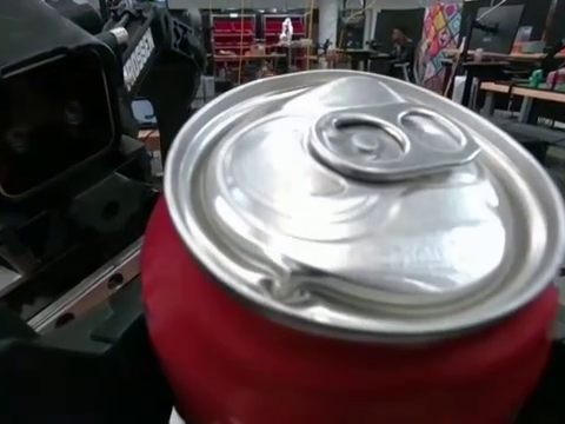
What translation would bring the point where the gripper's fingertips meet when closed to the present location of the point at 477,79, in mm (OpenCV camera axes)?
(1997, -1383, 3841)

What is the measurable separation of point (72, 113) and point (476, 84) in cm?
454.9

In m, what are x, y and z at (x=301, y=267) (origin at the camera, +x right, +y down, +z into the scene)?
(0.002, 0.007, 0.047)

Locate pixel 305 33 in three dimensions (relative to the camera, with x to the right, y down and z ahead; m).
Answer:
(0.312, -2.448, 5.222)

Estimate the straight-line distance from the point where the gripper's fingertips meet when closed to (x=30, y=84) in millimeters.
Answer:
101

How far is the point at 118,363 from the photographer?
55 millimetres

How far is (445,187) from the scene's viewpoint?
5.4cm

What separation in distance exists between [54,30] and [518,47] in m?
4.660

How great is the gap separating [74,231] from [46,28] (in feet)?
0.218

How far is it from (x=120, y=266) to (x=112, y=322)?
79mm

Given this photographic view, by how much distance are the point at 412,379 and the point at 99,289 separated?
0.384 feet

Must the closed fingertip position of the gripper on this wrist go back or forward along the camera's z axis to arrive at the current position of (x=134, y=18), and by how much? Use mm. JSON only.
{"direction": "forward", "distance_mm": 224}

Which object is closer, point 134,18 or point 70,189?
point 70,189

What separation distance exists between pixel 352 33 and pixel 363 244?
5.903 metres

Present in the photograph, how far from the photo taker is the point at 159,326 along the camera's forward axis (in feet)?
0.207

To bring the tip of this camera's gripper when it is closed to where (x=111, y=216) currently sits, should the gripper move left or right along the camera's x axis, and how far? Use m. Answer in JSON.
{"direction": "left", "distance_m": 0.071}

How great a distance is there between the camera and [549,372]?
0.063m

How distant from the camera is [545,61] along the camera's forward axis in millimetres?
3283

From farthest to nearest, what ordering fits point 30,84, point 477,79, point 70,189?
point 477,79, point 70,189, point 30,84

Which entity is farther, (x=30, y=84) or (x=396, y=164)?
(x=30, y=84)

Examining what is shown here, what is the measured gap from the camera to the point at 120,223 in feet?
0.460

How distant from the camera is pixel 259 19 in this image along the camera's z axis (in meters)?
5.073

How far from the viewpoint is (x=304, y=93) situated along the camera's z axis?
6.9 centimetres

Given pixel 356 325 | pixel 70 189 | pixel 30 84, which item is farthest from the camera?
pixel 70 189

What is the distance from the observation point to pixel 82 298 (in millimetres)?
129

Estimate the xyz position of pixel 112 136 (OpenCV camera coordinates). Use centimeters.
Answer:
(-6.3, -2.8, 13.9)
